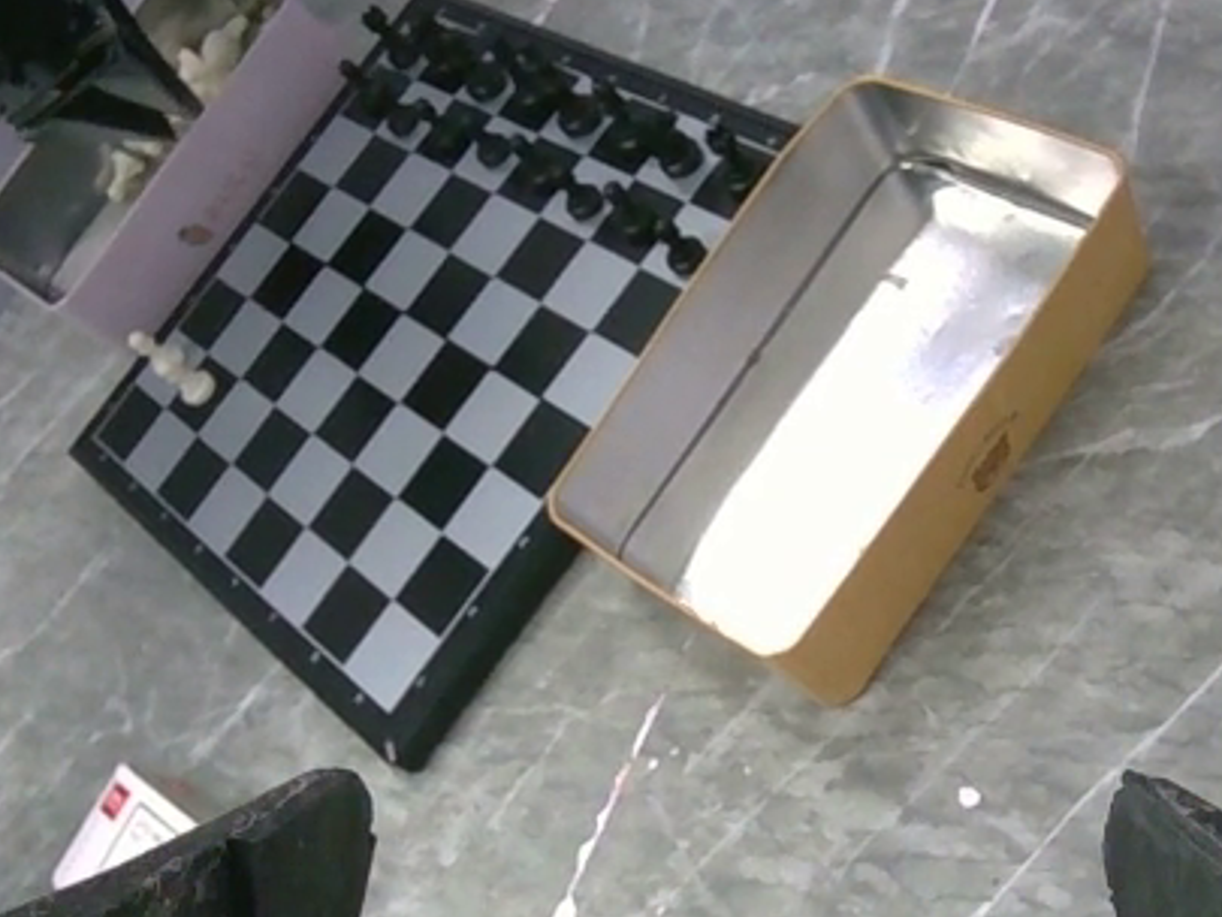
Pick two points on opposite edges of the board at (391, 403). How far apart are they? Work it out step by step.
Physical size ≈ 28.1 cm
Endpoints: (242, 619), (627, 64)
Size in the image = √((627 - 242)² + (619 - 64)²) = 675 px
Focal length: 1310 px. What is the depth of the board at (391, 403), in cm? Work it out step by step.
Distance = focal length · physical size / size in the image = 1310 · 28.1 / 675 = 54.5 cm
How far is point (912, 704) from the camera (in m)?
0.415
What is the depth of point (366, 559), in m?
0.510
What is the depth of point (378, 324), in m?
0.555
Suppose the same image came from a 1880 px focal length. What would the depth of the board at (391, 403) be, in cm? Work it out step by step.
Distance = focal length · physical size / size in the image = 1880 · 28.1 / 675 = 78.3 cm
